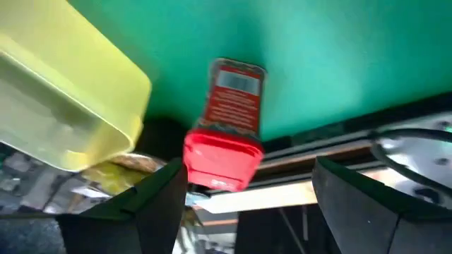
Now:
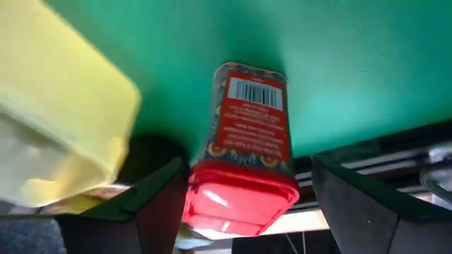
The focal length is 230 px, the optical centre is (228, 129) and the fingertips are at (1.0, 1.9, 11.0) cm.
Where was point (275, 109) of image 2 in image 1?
[252, 94]
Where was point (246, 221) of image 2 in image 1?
[228, 176]
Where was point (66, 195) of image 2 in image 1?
[97, 161]
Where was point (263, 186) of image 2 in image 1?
[236, 146]
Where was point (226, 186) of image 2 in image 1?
[210, 146]
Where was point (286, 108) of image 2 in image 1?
[261, 94]
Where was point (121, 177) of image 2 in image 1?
[137, 148]
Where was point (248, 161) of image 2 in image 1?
[227, 129]
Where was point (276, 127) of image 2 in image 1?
[251, 107]
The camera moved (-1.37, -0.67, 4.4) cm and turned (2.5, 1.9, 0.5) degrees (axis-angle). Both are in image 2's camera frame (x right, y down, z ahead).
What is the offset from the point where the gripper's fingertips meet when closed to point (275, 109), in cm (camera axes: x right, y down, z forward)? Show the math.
In image 1: (252, 94)
Lens distortion: small
Without the rotation = (252, 94) rotated by (-2.5, -1.9, -0.5) degrees = (244, 104)
Disparity in x = 244 - 275 = -31 px
Pixels from centre = 244 - 228 = 16 px
Depth = (focal length · move right - pixels from centre · move ahead) / disparity = (230 · (-1.37) - 16 · 4.4) / (-31) = (-315.1 - 70.4) / (-31) = -385.5 / (-31) = 12.4 cm
Right of the camera = (x - centre x) · depth / focal length = (275 - 228) · 12.4 / 230 = 2.5 cm
Down from the camera = (y - centre y) · depth / focal length = (109 - 129) · 12.4 / 230 = -1.1 cm
Offset = (right, down, depth) - fingertips = (2.5, -1.1, 12.4) - (1.0, 1.9, 11.0) = (1.5, -3.0, 1.4) cm
Would closing now pinch that exact spot? no
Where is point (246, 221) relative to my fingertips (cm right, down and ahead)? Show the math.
In image 1: (228, 176)
Lens distortion: small
Without the rotation = (228, 176) rotated by (-2.5, -1.9, -0.5) degrees = (221, 187)
Disparity in y = 187 - 221 = -34 px
Pixels from centre = 187 - 129 = 58 px
Depth = (focal length · move down - pixels from centre · move ahead) / disparity = (230 · (-0.67) - 58 · 4.4) / (-34) = (-154.1 - 255.2) / (-34) = -409.3 / (-34) = 12.0 cm
Right of the camera = (x - centre x) · depth / focal length = (246 - 228) · 12.0 / 230 = 0.9 cm
Down from the camera = (y - centre y) · depth / focal length = (221 - 129) · 12.0 / 230 = 4.8 cm
Offset = (right, down, depth) - fingertips = (0.9, 4.8, 12.0) - (1.0, 1.9, 11.0) = (-0.1, 2.9, 1.0) cm
Would closing now pinch that exact spot? no
